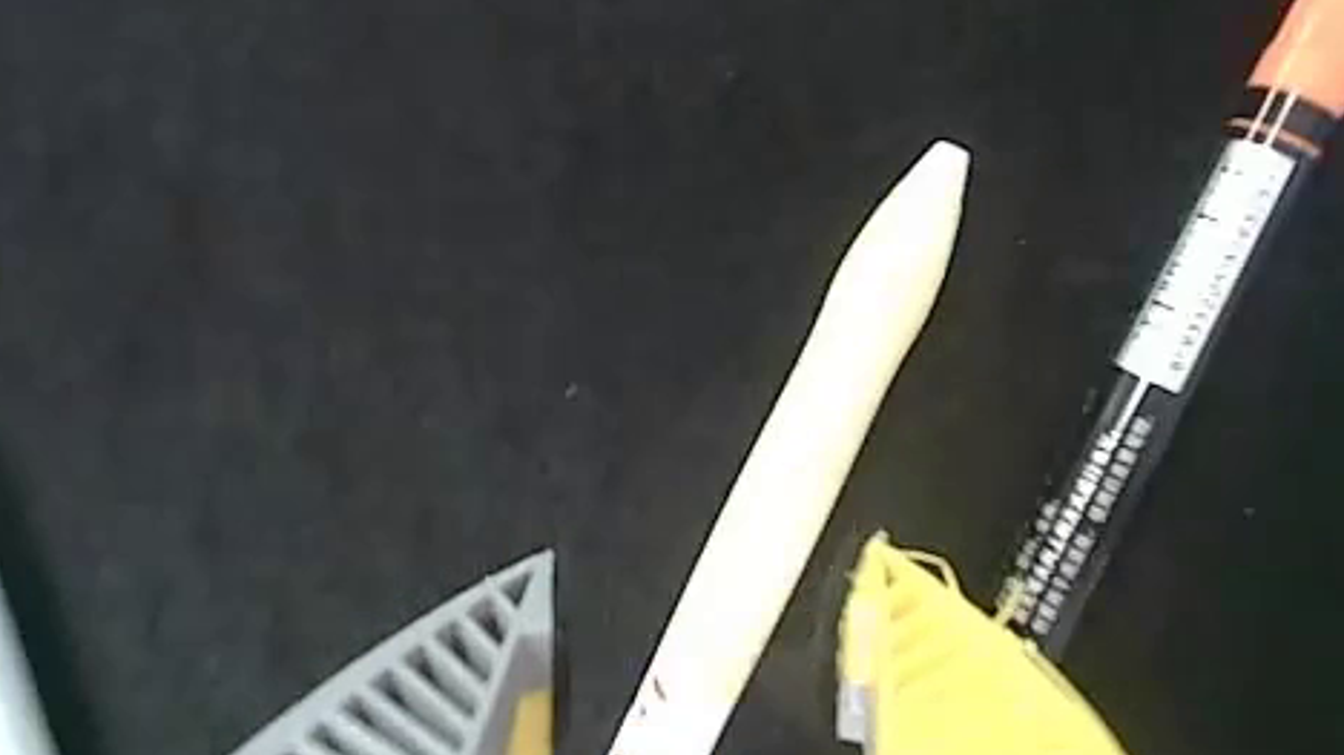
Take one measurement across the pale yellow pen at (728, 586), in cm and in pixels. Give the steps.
Real size ≈ 1.1 cm
Edges: (692, 569), (782, 613)
Size in pixels = √((782 − 692)² + (613 − 569)²) = 100 px
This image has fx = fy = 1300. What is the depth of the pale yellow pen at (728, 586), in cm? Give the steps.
Distance = focal length × real size / size in pixels = 1300 × 1.1 / 100 = 14.3 cm
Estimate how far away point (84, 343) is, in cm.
15.0
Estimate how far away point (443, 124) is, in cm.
14.7
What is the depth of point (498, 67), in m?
0.146
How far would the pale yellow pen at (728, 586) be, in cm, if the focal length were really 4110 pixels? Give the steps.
Distance = focal length × real size / size in pixels = 4110 × 1.1 / 100 = 45.2 cm
